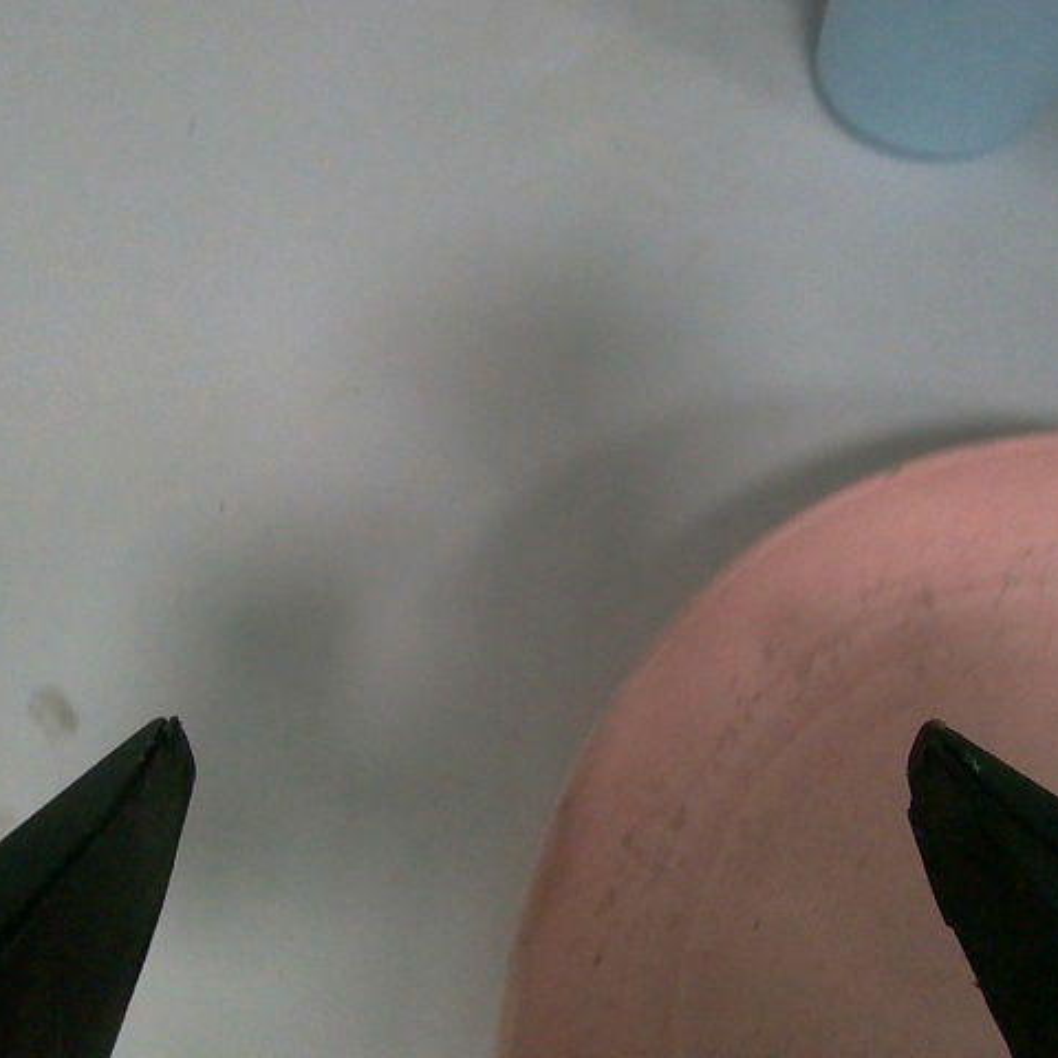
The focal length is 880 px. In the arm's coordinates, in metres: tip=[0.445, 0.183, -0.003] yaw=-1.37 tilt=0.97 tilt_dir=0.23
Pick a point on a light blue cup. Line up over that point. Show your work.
Light blue cup: at (933, 78)
Going straight down, the gripper lands at: (507, 821)
Error right in the picture ≈ 0.095 m
Error up in the picture ≈ 0.153 m
Picture right, in the arm's axes = (cos(yaw), sin(yaw)) = (cos(-1.37), sin(-1.37)) = (0.199, -0.980)
Picture up, in the arm's axes = (-sin(yaw), cos(yaw)) = (0.980, 0.199)
Move = error right · picture right + error up · picture up = 0.095 · (0.199, -0.980) + 0.153 · (0.980, 0.199) = (0.169, -0.063) m
Goal = tip + move = (0.445, 0.183) + (0.169, -0.063) = (0.614, 0.120) m
Length of the move = √(0.169² + (-0.063)²) = 0.180 m
Lined up already (within 0.02 m)? 0.180 ≥ 0.02, so no
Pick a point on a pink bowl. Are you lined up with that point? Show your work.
Pink bowl: at (728, 902)
Going straight down, the gripper lands at: (507, 821)
Error right in the picture ≈ 0.039 m
Error up in the picture ≈ -0.014 m
Picture right, in the arm's axes = (cos(yaw), sin(yaw)) = (cos(-1.37), sin(-1.37)) = (0.199, -0.980)
Picture up, in the arm's axes = (-sin(yaw), cos(yaw)) = (0.980, 0.199)
Move = error right · picture right + error up · picture up = 0.039 · (0.199, -0.980) + (-0.014) · (0.980, 0.199) = (-0.006, -0.041) m
Goal = tip + move = (0.445, 0.183) + (-0.006, -0.041) = (0.439, 0.142) m
Length of the move = √((-0.006)² + (-0.041)²) = 0.041 m
Lined up (within 0.02 m)? 0.041 ≥ 0.02, so no
